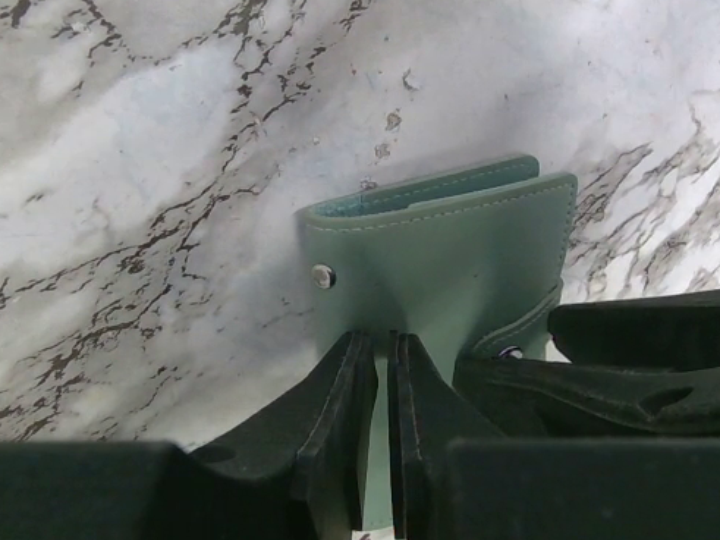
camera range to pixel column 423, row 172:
15.4cm
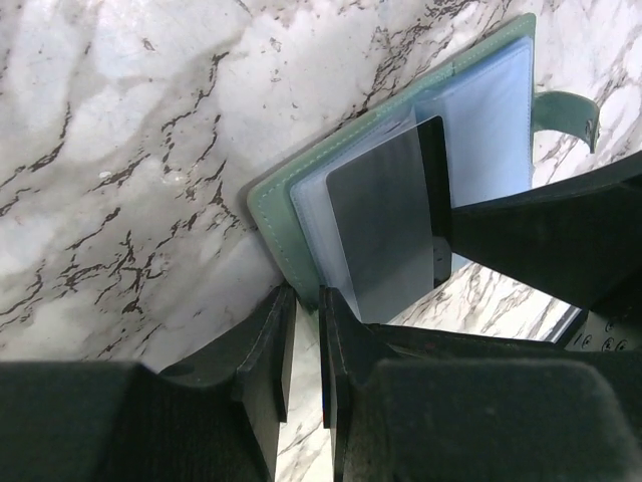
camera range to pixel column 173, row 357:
13.4cm
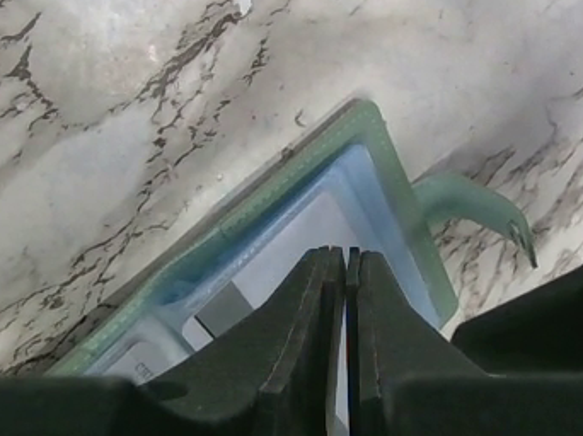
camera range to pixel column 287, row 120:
18.4cm
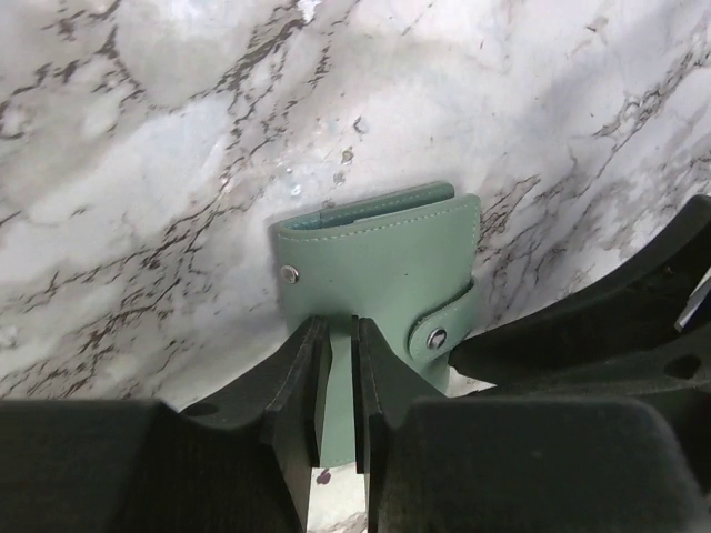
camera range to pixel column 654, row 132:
24.1cm
